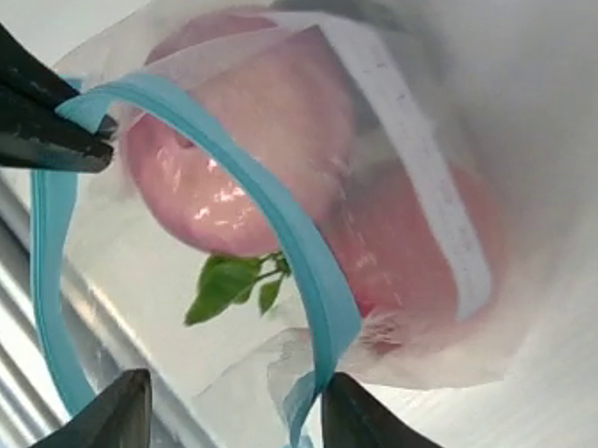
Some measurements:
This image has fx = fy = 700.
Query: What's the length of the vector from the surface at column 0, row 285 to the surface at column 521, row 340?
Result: 29.9 cm
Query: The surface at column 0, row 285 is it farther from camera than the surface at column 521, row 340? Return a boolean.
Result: True
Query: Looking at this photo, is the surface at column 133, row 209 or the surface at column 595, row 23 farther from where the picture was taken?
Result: The surface at column 133, row 209
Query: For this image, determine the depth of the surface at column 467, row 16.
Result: 31.0 cm
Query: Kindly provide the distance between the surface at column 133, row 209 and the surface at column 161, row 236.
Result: 2.2 cm
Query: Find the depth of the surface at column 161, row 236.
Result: 36.9 cm
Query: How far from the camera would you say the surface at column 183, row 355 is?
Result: 37.2 cm
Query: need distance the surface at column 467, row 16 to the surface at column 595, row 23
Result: 5.0 cm
